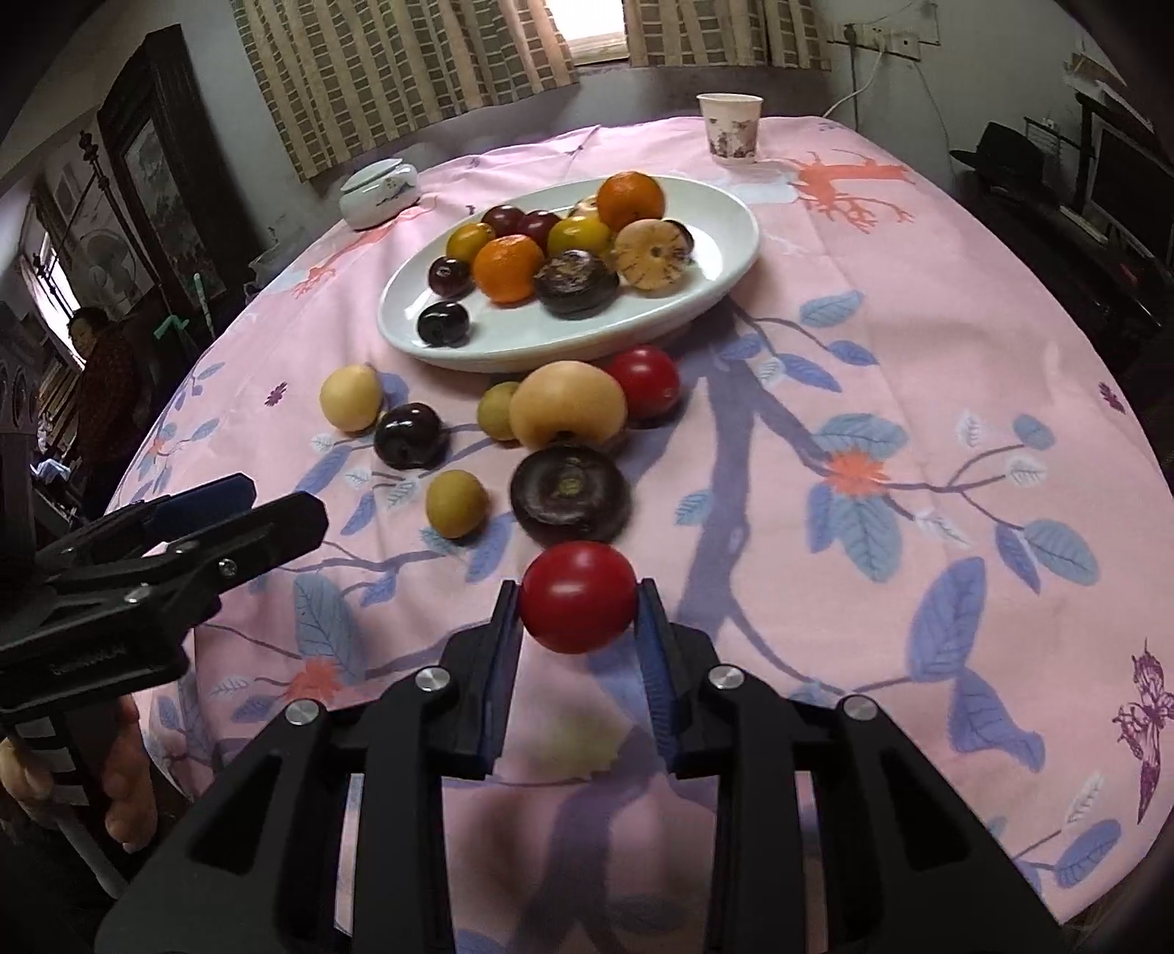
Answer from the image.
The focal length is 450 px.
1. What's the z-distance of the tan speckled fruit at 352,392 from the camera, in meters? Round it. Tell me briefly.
The depth of the tan speckled fruit at 352,392 is 0.22m.
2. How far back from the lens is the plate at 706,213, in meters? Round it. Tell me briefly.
From the lens, the plate at 706,213 is about 0.27m away.
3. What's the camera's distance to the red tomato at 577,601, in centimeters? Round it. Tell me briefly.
From the viewpoint of this photo, the red tomato at 577,601 is 11cm away.
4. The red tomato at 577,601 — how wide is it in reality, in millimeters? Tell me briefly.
The red tomato at 577,601 is approximately 29mm in width.
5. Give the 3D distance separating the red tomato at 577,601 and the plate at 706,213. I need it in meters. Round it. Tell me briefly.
Between the red tomato at 577,601 and the plate at 706,213, the distance is 0.29m.
